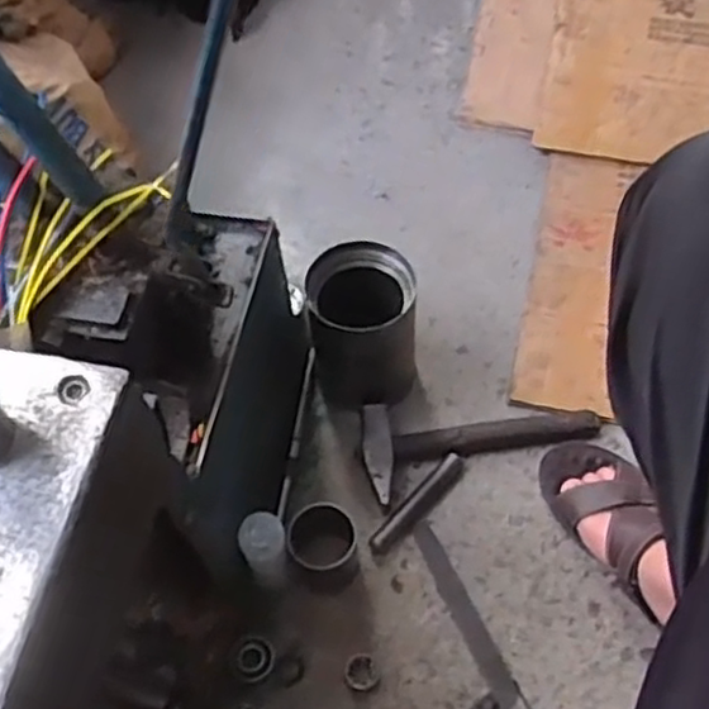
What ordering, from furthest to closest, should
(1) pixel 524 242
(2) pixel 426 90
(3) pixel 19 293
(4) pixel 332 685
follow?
1. (2) pixel 426 90
2. (1) pixel 524 242
3. (4) pixel 332 685
4. (3) pixel 19 293

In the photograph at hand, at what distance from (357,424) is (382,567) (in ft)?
0.571

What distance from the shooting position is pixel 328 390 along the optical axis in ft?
3.421

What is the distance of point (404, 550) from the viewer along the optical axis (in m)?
0.922

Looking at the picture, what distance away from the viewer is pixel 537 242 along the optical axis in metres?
1.118

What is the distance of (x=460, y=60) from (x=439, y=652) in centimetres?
89.8

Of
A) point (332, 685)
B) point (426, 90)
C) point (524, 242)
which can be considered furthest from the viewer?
point (426, 90)

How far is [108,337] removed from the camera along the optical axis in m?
0.677

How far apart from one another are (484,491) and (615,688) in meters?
0.247

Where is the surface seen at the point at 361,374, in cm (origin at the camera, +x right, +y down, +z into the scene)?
(0.8, 2.3, 97.8)

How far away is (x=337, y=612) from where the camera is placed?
2.930 feet

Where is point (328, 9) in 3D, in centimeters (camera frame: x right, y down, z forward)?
(-4.1, -56.6, 144.6)

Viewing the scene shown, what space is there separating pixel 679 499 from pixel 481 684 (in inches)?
15.68

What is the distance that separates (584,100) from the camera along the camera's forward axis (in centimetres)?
122.6

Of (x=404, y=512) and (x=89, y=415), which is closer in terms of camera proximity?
(x=89, y=415)

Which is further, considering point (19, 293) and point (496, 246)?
point (496, 246)

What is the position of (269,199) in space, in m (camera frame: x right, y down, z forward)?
(-0.117, -0.213, 1.203)

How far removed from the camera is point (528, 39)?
1.272 metres

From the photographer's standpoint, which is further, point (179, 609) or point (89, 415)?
point (179, 609)

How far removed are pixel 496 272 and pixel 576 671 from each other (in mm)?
517

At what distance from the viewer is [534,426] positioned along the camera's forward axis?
38.57 inches

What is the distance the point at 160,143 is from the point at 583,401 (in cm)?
66.6

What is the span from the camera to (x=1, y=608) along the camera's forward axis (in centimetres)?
47.1
